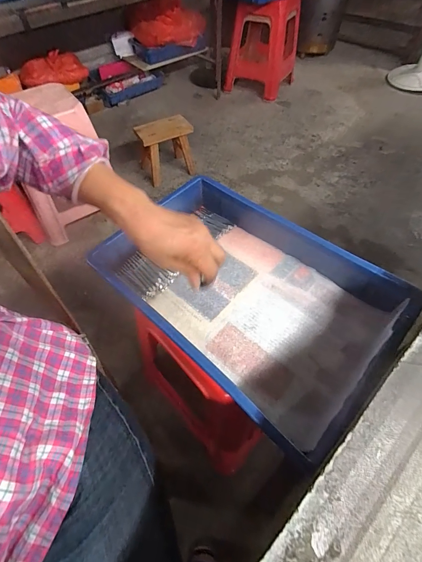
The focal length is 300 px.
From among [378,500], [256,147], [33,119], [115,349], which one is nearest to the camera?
[378,500]

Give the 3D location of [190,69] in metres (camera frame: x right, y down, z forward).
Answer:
(-0.145, -1.488, 1.973)

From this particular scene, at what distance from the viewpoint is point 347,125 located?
1618 millimetres

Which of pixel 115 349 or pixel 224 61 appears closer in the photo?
pixel 115 349

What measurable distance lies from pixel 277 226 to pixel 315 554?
41.9 cm

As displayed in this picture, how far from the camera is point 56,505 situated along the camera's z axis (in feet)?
0.938

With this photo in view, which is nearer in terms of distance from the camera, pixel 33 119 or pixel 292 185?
pixel 33 119

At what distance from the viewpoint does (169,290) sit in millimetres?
514

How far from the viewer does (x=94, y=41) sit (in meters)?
1.568

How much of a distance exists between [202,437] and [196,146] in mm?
1351

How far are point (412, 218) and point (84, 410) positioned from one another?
134.7 centimetres

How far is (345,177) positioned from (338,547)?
1434mm

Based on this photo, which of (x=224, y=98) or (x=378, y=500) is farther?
(x=224, y=98)

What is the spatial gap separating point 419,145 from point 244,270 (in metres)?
1.505

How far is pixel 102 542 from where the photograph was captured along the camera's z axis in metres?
0.287

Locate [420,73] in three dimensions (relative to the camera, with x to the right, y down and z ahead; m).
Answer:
(1.239, -1.241, 1.774)

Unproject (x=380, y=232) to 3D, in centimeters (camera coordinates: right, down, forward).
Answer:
(66.2, -19.9, 120.4)

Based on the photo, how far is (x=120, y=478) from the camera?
0.326 m

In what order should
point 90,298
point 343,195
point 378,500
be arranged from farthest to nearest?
point 343,195 → point 90,298 → point 378,500

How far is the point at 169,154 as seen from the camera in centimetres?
150.4

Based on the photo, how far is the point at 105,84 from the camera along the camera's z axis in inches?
62.62

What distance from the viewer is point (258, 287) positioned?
51.5 cm

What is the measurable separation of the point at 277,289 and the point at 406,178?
4.116 feet
